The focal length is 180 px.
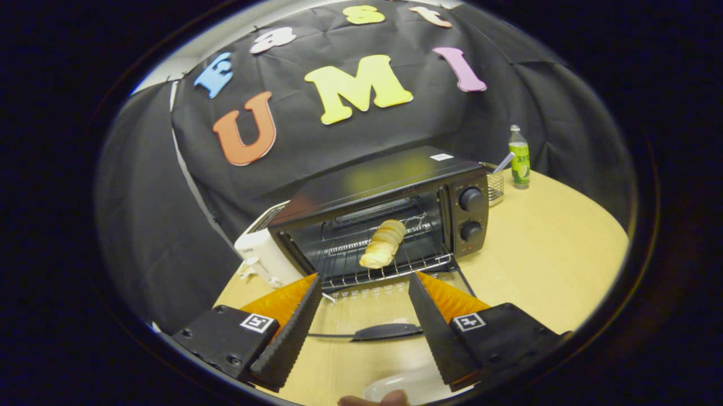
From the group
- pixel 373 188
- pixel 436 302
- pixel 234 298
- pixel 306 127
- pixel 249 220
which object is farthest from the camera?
pixel 249 220

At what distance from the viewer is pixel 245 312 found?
6.3 centimetres

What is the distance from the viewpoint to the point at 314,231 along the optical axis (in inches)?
14.11

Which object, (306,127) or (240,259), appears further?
(240,259)

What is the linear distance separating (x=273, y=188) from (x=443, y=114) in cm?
72.2

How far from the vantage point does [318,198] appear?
283mm

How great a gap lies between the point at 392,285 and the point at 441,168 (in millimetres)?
237

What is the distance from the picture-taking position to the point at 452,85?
0.51 meters

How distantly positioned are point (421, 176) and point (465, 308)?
19.7cm

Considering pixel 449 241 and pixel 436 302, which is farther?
pixel 449 241

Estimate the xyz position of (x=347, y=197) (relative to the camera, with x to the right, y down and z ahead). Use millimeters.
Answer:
(-26, -13, 247)

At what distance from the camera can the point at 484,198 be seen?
225 mm

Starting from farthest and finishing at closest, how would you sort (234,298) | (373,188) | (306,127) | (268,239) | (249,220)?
(249,220)
(306,127)
(234,298)
(268,239)
(373,188)

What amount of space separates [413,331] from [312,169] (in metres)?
0.61

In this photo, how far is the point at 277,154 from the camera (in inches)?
22.96

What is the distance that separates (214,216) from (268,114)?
1.942 feet

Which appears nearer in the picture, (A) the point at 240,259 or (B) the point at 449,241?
(B) the point at 449,241

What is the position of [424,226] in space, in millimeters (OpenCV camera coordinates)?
(120, 51, 362)

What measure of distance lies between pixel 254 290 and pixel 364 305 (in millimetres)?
309

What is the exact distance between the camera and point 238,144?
54.6 centimetres

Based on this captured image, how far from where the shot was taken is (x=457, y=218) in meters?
0.24

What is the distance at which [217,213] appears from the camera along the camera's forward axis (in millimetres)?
640

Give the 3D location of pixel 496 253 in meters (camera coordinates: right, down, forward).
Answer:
(0.243, 0.104, 0.264)
